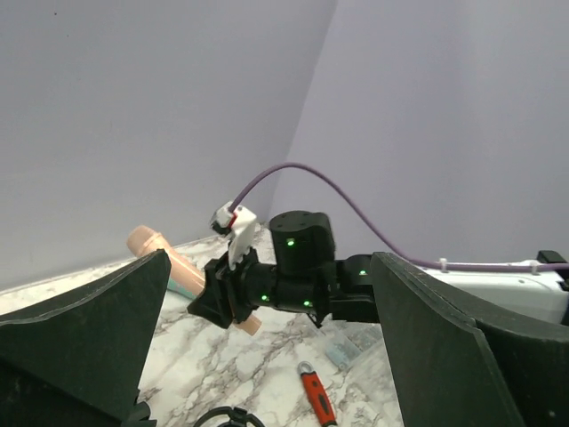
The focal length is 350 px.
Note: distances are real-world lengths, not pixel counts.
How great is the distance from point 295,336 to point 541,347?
0.771m

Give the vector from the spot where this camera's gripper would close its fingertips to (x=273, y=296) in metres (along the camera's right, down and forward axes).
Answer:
(-0.011, 0.080, 0.288)

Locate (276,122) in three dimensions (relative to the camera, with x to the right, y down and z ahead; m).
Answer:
(-0.027, -0.263, 0.959)

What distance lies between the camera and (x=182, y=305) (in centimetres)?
75.7

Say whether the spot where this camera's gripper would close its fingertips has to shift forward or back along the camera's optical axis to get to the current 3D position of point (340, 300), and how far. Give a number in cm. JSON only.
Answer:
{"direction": "forward", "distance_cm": 24.7}

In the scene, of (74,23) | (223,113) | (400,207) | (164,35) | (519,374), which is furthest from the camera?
(400,207)

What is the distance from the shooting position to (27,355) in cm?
6.8

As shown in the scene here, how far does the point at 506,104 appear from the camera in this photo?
68.7 cm

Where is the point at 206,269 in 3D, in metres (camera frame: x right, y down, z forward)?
(-0.103, 0.067, 0.448)

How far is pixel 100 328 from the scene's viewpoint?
0.310 feet

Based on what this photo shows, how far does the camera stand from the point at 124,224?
774 mm

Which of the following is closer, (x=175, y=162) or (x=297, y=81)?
(x=175, y=162)

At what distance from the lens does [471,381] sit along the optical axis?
0.071 m

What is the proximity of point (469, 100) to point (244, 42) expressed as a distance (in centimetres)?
49.4

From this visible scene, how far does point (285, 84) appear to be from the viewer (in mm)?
902

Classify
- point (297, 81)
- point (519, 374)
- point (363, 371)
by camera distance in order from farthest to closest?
1. point (297, 81)
2. point (363, 371)
3. point (519, 374)

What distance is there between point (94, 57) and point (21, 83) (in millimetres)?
112

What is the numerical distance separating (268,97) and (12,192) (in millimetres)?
579

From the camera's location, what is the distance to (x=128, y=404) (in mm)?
112

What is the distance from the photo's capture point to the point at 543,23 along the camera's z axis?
628 mm

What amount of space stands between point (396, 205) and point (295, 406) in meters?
0.517

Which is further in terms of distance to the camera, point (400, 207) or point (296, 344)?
point (400, 207)

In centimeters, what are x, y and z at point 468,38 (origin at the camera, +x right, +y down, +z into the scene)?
(37.3, -36.8, 70.8)

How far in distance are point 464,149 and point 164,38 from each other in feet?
2.116

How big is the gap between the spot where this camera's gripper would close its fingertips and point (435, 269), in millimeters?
317

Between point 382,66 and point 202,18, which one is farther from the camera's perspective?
point 382,66

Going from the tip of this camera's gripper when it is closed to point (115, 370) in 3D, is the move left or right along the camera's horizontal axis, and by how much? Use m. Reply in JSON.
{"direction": "left", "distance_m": 0.045}
